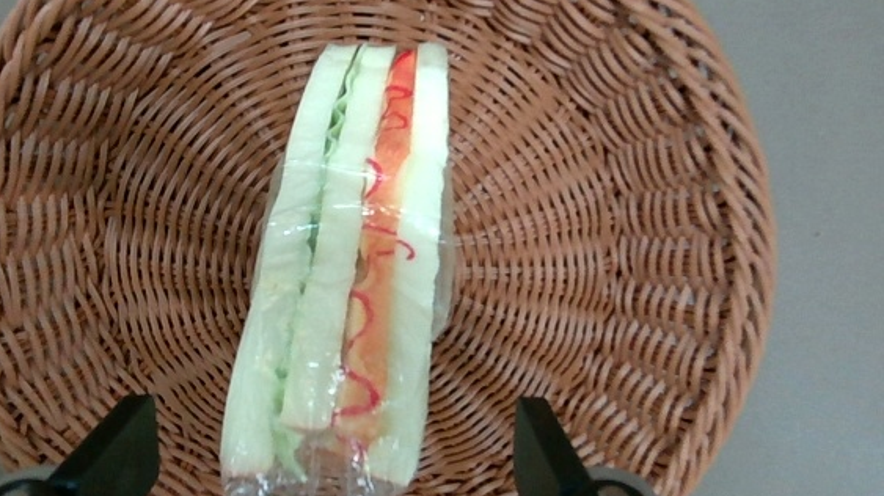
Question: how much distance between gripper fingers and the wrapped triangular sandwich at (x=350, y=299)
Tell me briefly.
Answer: The wrapped triangular sandwich at (x=350, y=299) is located 3.0 cm from the end effector's fingertips.

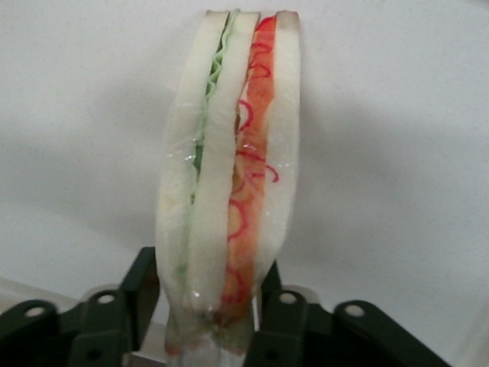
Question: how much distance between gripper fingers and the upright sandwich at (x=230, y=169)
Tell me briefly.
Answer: The upright sandwich at (x=230, y=169) is located 5.2 cm from the end effector's fingertips.

